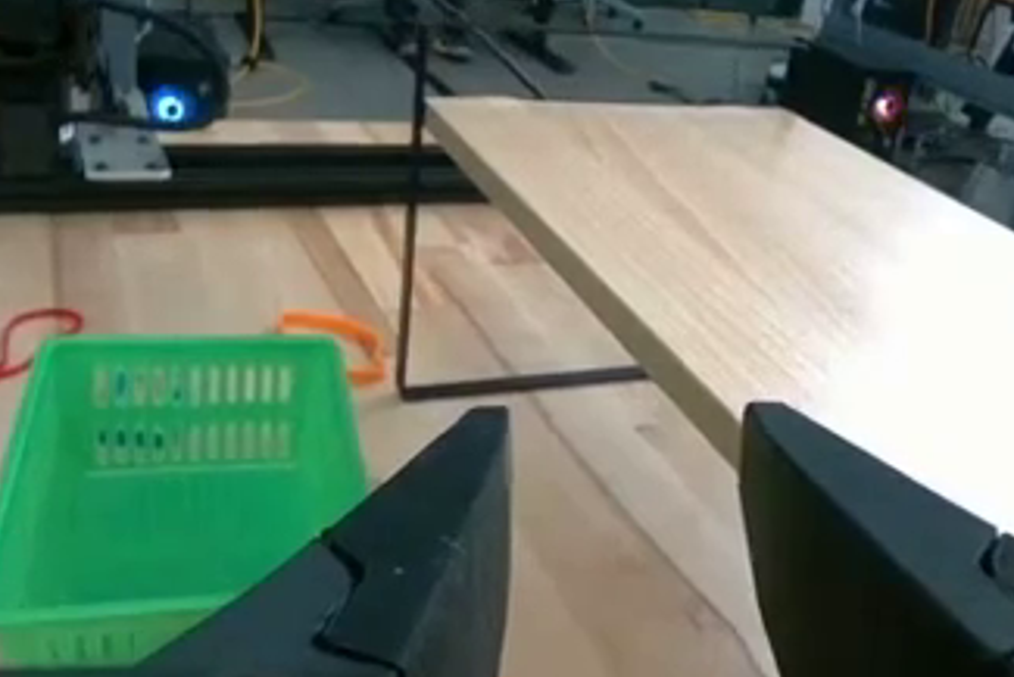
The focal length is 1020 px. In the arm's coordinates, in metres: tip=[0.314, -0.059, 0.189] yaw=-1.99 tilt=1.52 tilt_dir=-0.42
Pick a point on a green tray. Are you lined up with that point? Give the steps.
Green tray: at (179, 463)
Going straight down, the gripper lands: below the picture
Gap right in the picture ~ -0.145 m
Gap up in the picture ~ 0.259 m
Picture right, in the arm's axes = (cos(yaw), sin(yaw)) = (cos(-1.99), sin(-1.99)) = (-0.407, -0.913)
Picture up, in the arm's axes = (-sin(yaw), cos(yaw)) = (0.913, -0.407)
Move = gap right * picture right + gap up * picture up = -0.145 * (-0.407, -0.913) + 0.259 * (0.913, -0.407) = (0.295, 0.027) m
New position = tip + move = (0.314, -0.059) + (0.295, 0.027) = (0.609, -0.032) m
Distance to move = sqrt(0.295**2 + 0.027**2) = 0.296 m
Lined up (within 0.02 m)? 0.296 >= 0.02, so no
